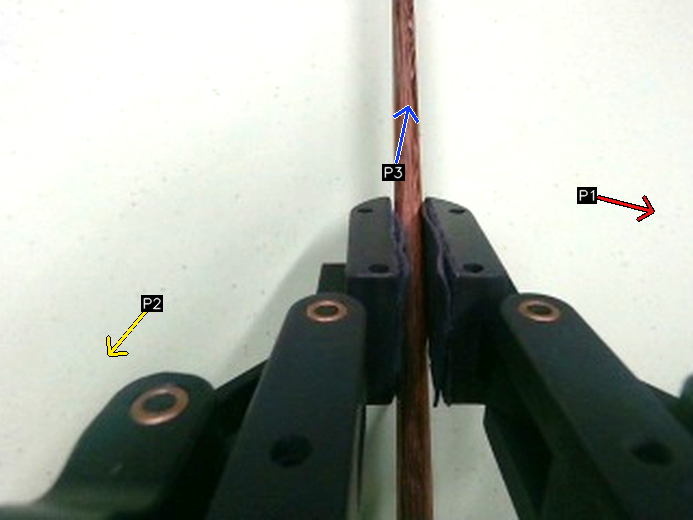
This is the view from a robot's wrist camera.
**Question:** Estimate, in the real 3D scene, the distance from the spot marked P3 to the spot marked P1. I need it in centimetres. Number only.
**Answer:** 7.4

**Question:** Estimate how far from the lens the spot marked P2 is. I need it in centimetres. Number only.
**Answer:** 10.1

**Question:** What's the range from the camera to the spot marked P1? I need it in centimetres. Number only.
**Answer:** 12.5

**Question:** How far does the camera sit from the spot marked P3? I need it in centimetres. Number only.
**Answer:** 12.2

